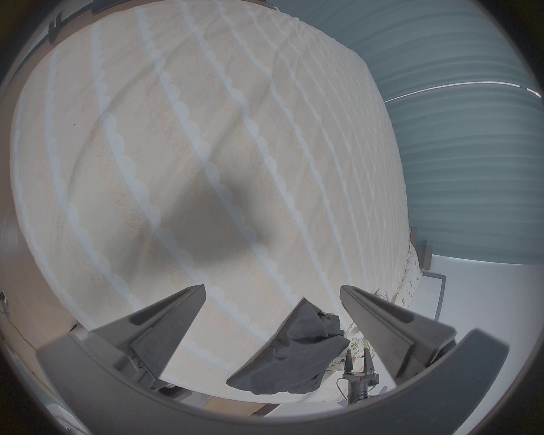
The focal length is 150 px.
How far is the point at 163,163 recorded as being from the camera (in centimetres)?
12.3

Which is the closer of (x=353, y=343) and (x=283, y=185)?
(x=283, y=185)

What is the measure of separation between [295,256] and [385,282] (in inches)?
27.55

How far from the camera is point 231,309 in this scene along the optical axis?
0.555 ft

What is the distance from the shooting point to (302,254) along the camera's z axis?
0.765 feet

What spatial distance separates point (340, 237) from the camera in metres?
0.295

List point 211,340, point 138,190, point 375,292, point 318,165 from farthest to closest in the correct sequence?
point 375,292 → point 318,165 → point 211,340 → point 138,190

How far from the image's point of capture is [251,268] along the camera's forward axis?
184 millimetres

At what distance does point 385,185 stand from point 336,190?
0.399 m

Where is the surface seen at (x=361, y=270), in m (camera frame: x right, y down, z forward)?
(0.265, 0.157, 0.378)

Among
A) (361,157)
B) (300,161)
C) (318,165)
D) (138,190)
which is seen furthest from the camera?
(361,157)

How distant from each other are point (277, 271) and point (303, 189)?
0.131m

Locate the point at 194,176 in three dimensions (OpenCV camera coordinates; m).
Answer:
(-0.080, -0.043, 0.141)

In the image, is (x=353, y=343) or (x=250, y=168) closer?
(x=250, y=168)

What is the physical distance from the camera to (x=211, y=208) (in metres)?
0.154

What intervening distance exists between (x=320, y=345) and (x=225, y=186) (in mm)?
344

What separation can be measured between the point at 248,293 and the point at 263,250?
0.201 feet

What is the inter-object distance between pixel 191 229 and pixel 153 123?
0.121 meters

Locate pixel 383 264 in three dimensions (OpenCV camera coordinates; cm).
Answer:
(48.2, 20.3, 52.2)

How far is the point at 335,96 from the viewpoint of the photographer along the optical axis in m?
0.290

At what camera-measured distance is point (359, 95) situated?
39.2 cm

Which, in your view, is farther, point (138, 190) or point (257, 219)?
point (257, 219)

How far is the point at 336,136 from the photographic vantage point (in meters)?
0.279
